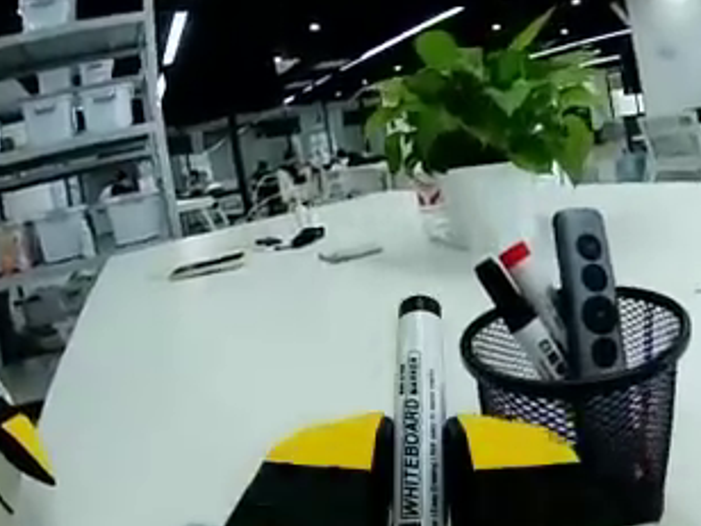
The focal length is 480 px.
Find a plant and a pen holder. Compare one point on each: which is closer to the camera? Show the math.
Plant: at (481, 105), depth ≈ 63.9 cm
Pen holder: at (617, 417), depth ≈ 13.6 cm
Comparison: 13.6 < 63.9
Answer: pen holder
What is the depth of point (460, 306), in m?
0.503
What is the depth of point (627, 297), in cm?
19.9
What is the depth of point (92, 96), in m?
2.058
